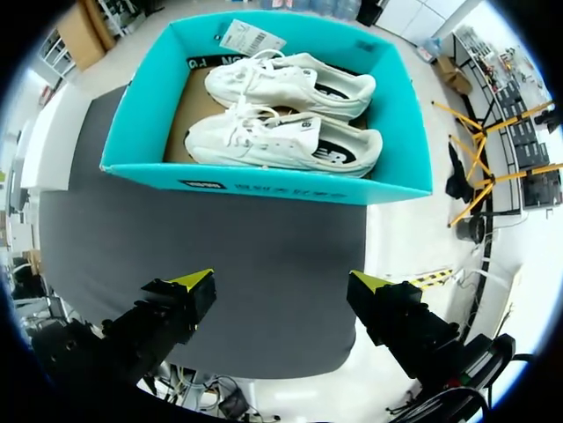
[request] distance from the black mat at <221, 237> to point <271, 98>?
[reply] Just about 24 centimeters.
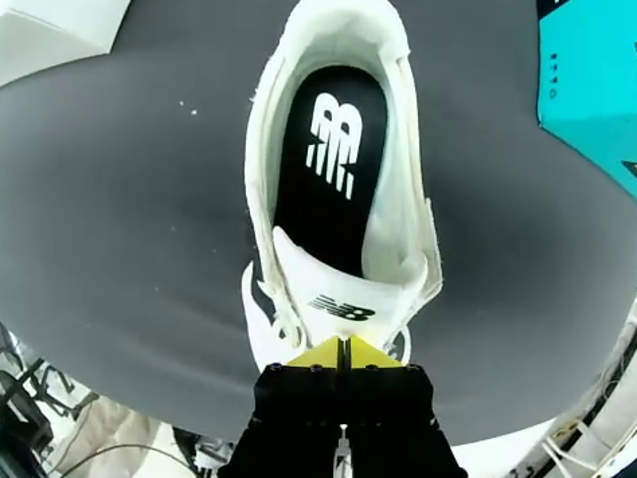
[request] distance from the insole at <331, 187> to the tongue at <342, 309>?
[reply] Just about 11 centimeters.
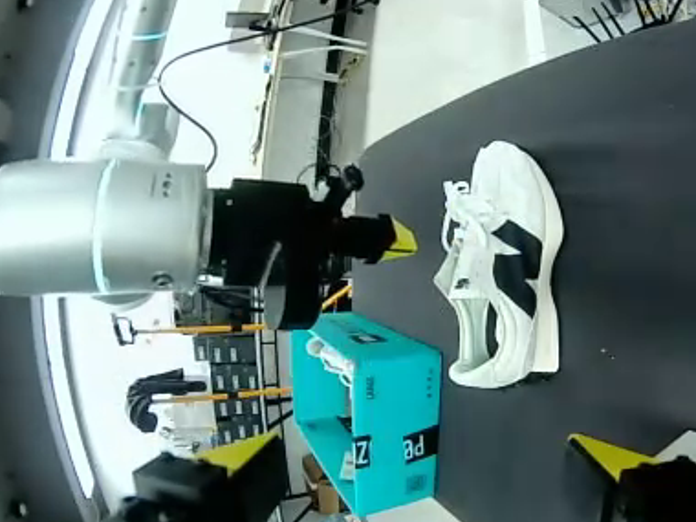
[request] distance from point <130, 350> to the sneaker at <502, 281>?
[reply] Just about 340 centimeters.
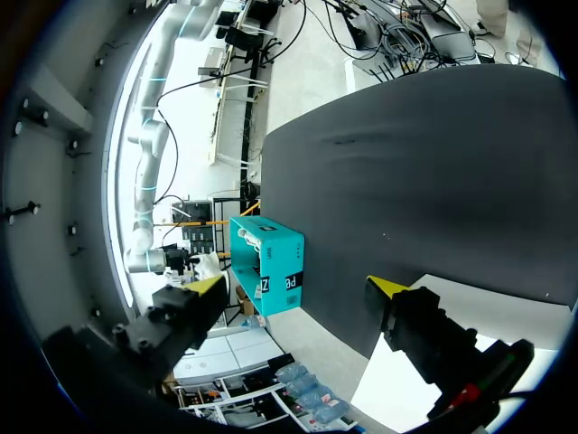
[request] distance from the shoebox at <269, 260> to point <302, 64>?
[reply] Just about 232 centimeters.
